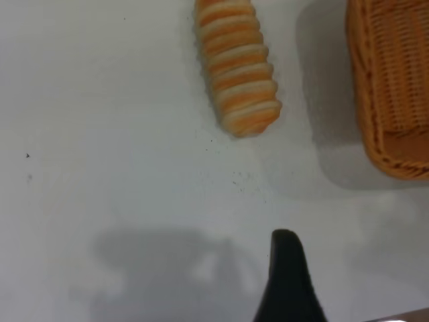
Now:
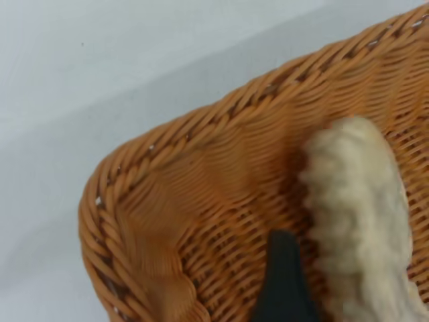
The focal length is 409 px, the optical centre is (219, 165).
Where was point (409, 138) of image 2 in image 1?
out of view
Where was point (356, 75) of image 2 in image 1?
out of view
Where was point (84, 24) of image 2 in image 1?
out of view
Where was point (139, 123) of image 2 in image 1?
out of view
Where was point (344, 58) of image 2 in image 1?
out of view
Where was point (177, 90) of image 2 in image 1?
out of view
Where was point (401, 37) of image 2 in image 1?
out of view
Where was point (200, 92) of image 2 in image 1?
out of view
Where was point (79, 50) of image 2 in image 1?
out of view
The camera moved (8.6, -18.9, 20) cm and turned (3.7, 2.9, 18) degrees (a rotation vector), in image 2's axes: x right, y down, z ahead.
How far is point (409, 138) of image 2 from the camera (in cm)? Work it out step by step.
Same point in image 1: out of view, so can't triangulate
Depth ≈ 27.1 cm
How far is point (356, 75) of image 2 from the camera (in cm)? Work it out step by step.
Same point in image 1: out of view, so can't triangulate
Depth ≈ 20.1 cm
